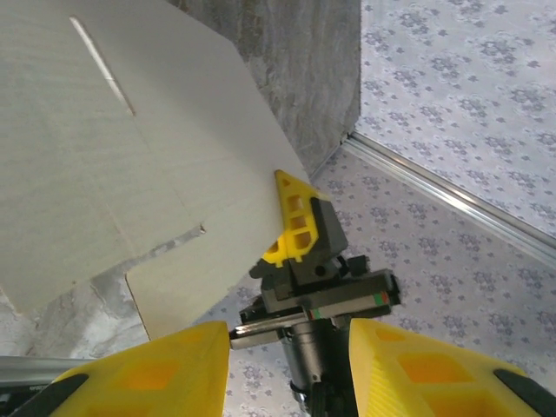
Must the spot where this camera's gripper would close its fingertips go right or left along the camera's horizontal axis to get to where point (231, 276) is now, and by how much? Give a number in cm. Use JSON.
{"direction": "left", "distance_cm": 2.1}

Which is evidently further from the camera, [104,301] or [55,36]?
[104,301]

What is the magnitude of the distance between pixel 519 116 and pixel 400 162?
1.049ft

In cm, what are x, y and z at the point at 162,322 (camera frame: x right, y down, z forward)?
(-3.8, 3.6, 10.7)

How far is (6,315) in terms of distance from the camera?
37.1 centimetres

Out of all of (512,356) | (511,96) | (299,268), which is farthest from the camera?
(512,356)

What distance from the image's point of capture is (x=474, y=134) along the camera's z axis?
2.028 ft

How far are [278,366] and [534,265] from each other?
0.578 m

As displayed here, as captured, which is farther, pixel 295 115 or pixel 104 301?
pixel 295 115

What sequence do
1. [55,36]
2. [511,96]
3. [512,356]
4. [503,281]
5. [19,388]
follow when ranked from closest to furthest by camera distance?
[55,36] < [19,388] < [511,96] < [512,356] < [503,281]

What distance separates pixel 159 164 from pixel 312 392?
14.8 cm

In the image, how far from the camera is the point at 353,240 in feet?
2.639

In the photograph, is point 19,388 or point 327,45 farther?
point 327,45

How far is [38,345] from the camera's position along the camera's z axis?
1.416ft

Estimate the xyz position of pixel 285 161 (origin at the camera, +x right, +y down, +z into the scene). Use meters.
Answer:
(0.002, -0.036, 0.258)

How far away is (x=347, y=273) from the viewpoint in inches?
9.29

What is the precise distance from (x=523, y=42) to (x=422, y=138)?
0.297 metres

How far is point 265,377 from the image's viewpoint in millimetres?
714

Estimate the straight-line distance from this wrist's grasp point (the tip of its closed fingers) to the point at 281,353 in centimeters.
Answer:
69.4

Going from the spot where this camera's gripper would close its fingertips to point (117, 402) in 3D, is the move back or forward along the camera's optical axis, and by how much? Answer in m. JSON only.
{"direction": "back", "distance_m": 0.035}

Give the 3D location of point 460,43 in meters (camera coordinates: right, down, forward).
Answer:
(0.263, -0.245, 0.500)

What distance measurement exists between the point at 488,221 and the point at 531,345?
0.255 meters

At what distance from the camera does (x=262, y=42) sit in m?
0.438

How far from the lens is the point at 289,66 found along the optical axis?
508 mm

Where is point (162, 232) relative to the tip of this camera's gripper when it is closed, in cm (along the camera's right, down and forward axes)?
(-3.8, -2.8, 1.2)

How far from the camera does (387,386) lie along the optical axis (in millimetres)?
61

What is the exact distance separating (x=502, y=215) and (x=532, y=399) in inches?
31.77
